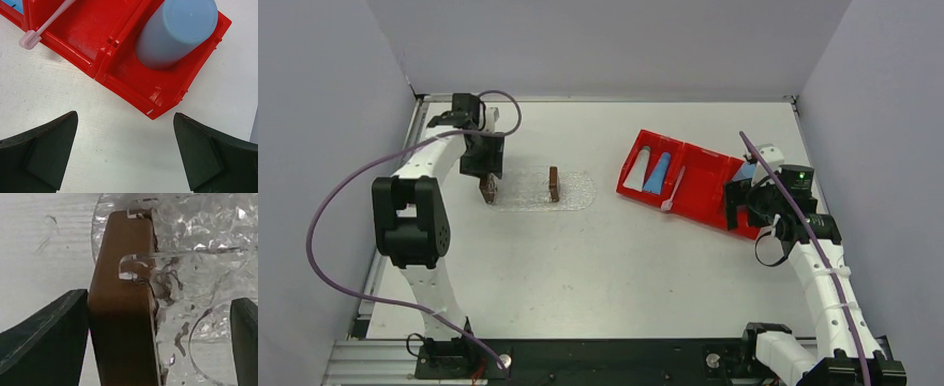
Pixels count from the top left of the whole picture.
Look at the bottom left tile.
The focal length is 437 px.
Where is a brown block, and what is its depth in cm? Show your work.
Position in the image: (125, 336)
Endpoints: (90, 326), (154, 323)
Span in pixels = √((154 − 90)² + (326 − 323)²) = 64 px
Real span ≈ 1.9 cm
Depth = focal length × real span ÷ span in pixels = 437 × 1.9 ÷ 64 = 13.0 cm
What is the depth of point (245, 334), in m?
0.122
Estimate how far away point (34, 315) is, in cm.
11.6
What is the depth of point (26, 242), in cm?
20.6
